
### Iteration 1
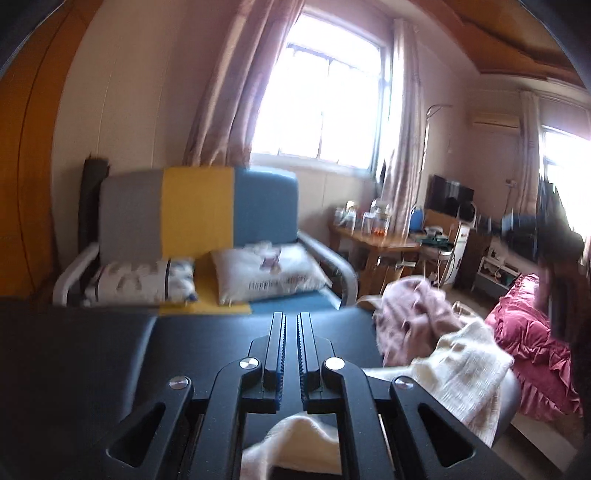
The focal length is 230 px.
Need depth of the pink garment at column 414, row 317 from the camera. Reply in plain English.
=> It's about 503 millimeters away.

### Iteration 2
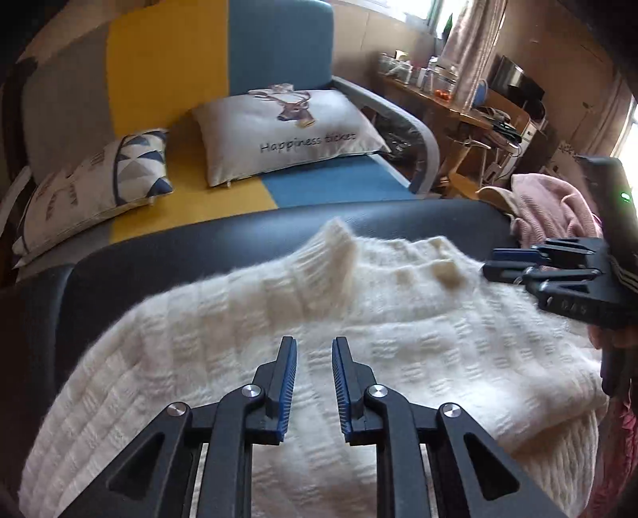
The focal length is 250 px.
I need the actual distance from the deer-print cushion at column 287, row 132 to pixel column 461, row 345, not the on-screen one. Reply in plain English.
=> About 591 millimeters apart.
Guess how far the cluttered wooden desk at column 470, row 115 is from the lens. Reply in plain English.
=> Roughly 793 millimeters.

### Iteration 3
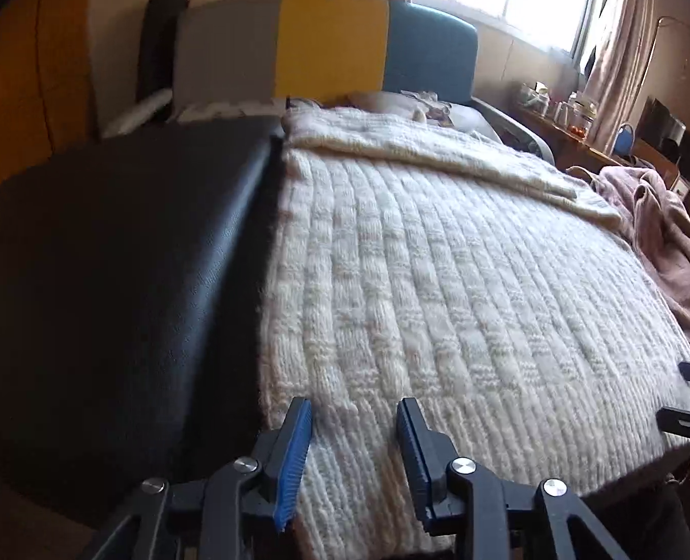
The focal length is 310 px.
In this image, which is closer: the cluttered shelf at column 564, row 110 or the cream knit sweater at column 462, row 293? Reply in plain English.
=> That would be the cream knit sweater.
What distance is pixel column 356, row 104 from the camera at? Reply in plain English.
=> Somewhere near 945 millimeters.
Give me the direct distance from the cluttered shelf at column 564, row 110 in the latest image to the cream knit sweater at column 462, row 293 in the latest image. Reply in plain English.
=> Estimated: 1581 millimeters.
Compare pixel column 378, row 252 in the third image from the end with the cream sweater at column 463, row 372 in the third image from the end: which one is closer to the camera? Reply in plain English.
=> The cream sweater at column 463, row 372 in the third image from the end is nearer.
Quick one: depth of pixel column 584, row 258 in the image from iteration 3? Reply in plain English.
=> Roughly 244 millimeters.
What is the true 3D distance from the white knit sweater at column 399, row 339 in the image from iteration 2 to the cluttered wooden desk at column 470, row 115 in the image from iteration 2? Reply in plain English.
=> It comes to 1245 millimeters.
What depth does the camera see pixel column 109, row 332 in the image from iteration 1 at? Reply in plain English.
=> Approximately 390 millimeters.
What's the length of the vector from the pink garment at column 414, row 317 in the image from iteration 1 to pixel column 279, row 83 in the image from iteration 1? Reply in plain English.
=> My estimate is 1614 millimeters.
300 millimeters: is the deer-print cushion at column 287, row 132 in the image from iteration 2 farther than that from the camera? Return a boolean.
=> True
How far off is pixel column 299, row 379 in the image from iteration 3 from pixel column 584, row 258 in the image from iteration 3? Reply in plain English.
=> Roughly 291 millimeters in a straight line.
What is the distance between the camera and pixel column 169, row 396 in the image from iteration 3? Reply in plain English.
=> Maybe 128 millimeters.
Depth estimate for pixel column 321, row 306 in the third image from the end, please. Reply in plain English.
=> Roughly 984 millimeters from the viewpoint.
